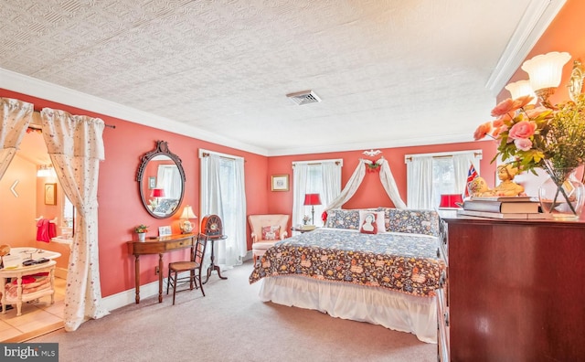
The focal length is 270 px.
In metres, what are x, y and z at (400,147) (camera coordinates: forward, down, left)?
(5.38, -0.67, -2.18)

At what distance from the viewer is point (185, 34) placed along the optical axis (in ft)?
6.20

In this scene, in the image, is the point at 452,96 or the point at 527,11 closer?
the point at 527,11

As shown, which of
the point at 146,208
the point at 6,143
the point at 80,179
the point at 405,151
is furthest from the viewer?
the point at 405,151

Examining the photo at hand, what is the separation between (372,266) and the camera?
9.76 ft

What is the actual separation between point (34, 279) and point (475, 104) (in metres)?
5.88

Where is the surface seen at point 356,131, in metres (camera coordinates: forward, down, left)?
(4.66, -0.87, -1.13)

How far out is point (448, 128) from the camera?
14.6 ft

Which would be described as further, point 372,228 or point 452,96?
point 372,228

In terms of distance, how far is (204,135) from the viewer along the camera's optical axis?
15.4 feet

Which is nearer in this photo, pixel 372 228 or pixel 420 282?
pixel 420 282

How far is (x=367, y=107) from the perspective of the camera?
11.2ft

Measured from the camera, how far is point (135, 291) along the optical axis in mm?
3523

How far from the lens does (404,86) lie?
2.77 m

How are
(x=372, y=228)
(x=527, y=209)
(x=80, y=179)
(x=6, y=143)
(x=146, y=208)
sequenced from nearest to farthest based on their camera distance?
(x=527, y=209) → (x=6, y=143) → (x=80, y=179) → (x=146, y=208) → (x=372, y=228)

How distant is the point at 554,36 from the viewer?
59.9 inches

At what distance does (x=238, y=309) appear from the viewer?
332cm

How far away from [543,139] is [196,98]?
3.06 metres

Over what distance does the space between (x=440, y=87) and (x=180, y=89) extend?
275cm

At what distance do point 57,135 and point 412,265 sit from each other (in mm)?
3964

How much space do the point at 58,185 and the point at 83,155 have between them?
7.77 ft

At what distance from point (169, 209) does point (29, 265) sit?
1.68m

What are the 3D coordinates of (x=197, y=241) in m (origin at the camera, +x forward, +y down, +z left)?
(4.05, 0.92, 1.44)
